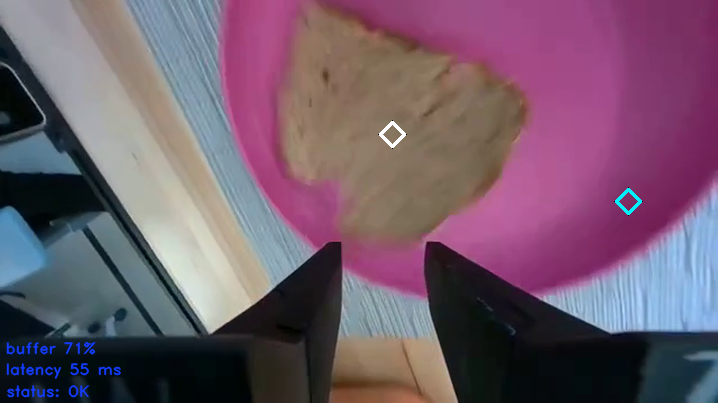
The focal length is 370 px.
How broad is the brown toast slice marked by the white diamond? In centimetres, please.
11.3 centimetres

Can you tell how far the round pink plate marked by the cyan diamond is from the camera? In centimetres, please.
15.1 centimetres

